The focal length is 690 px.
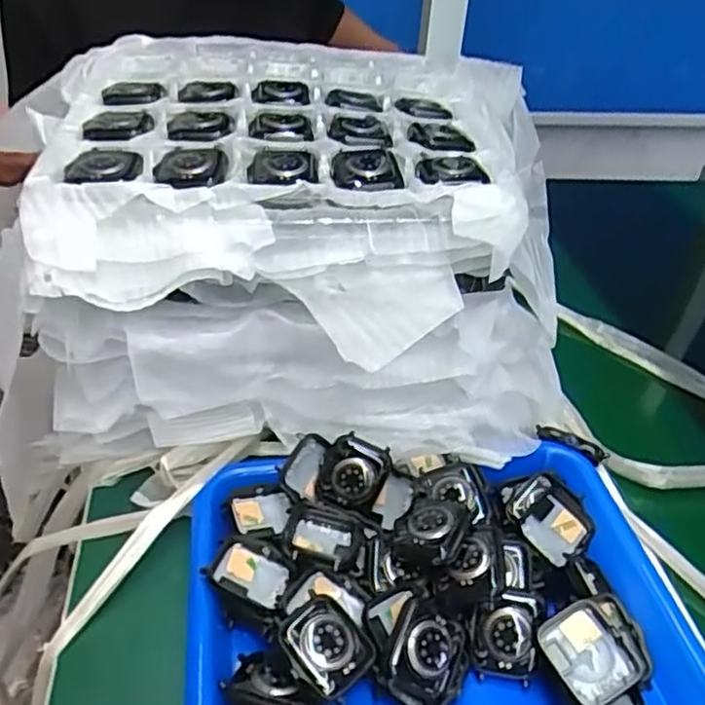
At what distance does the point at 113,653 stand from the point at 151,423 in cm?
13.0

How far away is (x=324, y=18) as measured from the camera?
1.091 m

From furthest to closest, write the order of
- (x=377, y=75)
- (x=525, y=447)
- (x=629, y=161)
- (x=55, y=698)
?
1. (x=629, y=161)
2. (x=377, y=75)
3. (x=525, y=447)
4. (x=55, y=698)

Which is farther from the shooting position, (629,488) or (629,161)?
(629,161)

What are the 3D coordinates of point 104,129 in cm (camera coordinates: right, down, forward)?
(-14.6, -13.2, 40.8)

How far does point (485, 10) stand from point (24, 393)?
27.39 inches

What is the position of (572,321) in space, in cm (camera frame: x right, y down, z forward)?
(18.9, -2.6, 59.6)

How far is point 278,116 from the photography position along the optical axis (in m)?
0.433

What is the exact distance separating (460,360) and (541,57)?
2.694 feet

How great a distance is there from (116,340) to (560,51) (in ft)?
3.055

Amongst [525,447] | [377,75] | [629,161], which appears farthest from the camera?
[629,161]

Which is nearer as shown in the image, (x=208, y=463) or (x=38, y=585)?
(x=208, y=463)

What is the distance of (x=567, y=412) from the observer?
1.605 feet

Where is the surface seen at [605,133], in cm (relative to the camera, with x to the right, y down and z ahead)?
(50.1, -43.3, 137.0)

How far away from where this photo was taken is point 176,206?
1.180 ft

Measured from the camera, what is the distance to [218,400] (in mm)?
410

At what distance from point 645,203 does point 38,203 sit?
0.792m

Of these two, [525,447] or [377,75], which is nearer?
[525,447]

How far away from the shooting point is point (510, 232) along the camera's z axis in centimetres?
36.1

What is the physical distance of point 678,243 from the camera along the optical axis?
928mm

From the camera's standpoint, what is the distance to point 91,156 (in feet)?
1.268

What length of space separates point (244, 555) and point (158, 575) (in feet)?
0.211

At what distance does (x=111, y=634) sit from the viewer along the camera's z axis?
36.9 centimetres
